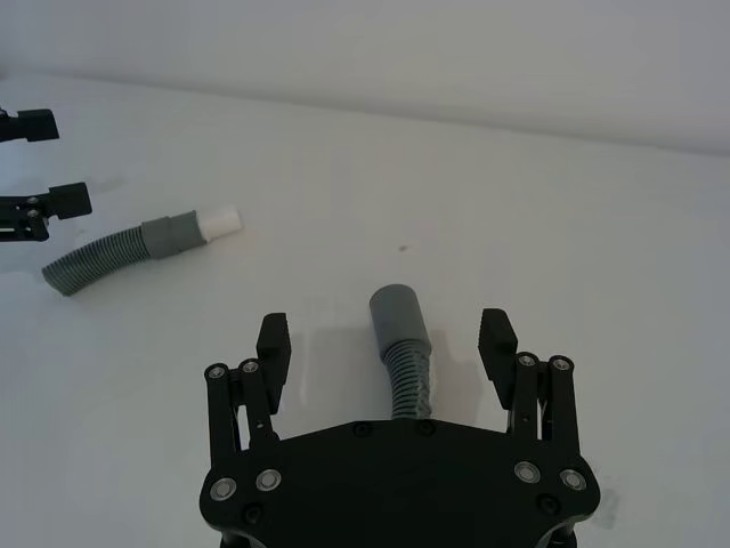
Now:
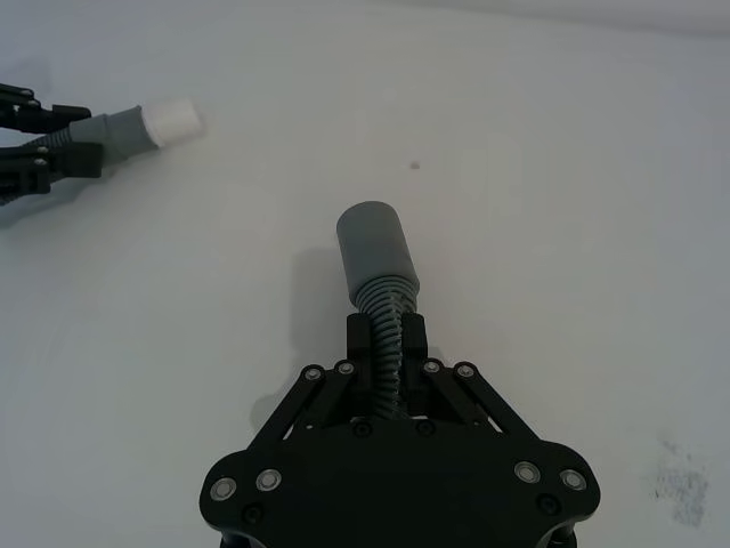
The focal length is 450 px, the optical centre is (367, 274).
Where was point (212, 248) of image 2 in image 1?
[247, 322]
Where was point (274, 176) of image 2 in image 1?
[296, 265]
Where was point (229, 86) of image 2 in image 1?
[262, 192]
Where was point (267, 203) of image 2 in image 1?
[290, 287]
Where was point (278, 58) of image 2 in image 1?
[301, 170]
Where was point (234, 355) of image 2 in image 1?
hidden
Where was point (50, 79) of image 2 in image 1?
[121, 185]
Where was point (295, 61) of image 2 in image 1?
[315, 172]
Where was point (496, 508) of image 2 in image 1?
on the gripper
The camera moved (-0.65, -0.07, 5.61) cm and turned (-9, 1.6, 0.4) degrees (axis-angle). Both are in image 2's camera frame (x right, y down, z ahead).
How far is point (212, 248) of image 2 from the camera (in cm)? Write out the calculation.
Same point in image 1: (247, 322)
Lens distortion: small
With the camera's turn undone = (247, 322) rotated by (9, -1.6, -0.4) degrees = (234, 252)
Disparity in x = 234 - 212 = 22 px
Pixels from centre = 234 - 367 = -133 px
Depth = (focal length * move right - pixels from centre * move ahead) / disparity = (450 * (-0.65) - (-133) * 5.61) / 22 = (-292.5 - (-746.13)) / 22 = 453.63 / 22 = 20.6 cm
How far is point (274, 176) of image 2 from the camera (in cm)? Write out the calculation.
Same point in image 1: (296, 265)
Lens distortion: small
With the camera's turn undone = (296, 265) rotated by (9, -1.6, -0.4) degrees = (282, 194)
Disparity in y = 194 - 176 = 18 px
Pixels from centre = 194 - 274 = -80 px
Depth = (focal length * move down - pixels from centre * move ahead) / disparity = (450 * (-0.07) - (-80) * 5.61) / 18 = (-31.5 - (-448.8)) / 18 = 417.3 / 18 = 23.2 cm
